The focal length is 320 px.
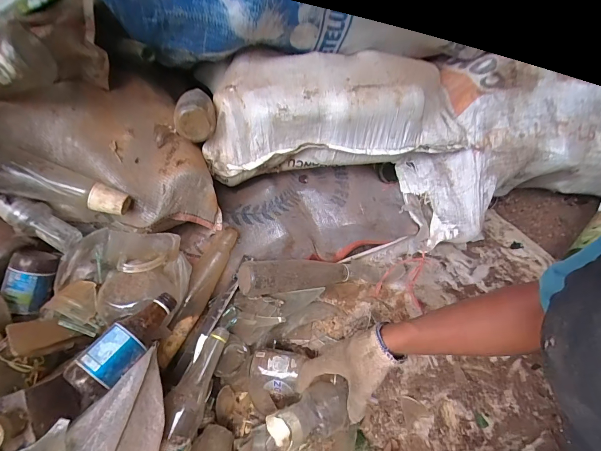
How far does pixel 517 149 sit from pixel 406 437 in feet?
1.83

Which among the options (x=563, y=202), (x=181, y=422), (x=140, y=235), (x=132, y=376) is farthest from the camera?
(x=563, y=202)

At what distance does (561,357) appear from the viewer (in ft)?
0.68

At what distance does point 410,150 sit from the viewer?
611 millimetres

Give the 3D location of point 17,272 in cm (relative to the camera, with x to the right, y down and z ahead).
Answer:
(-36.3, 6.0, 41.3)

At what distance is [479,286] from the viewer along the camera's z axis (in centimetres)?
65.3

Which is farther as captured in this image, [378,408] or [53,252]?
[378,408]

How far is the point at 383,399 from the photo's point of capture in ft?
1.71

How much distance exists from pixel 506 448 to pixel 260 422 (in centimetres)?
36.3

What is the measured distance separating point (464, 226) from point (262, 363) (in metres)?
0.50

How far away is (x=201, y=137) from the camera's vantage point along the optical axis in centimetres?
51.1

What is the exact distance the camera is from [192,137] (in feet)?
1.67

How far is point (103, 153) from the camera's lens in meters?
0.47

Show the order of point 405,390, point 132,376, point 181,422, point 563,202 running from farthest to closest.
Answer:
point 563,202, point 405,390, point 181,422, point 132,376

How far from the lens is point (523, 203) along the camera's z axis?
32.21 inches

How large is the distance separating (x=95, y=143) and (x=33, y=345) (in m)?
0.28

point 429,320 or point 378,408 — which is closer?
point 429,320

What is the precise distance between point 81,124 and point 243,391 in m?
0.50

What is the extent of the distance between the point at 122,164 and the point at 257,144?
0.21 metres

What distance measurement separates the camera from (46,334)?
0.38 metres

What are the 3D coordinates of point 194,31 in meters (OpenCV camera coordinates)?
(-0.163, -0.299, 0.496)

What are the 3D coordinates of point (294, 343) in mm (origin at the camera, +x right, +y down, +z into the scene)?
(-13, 230, 627)
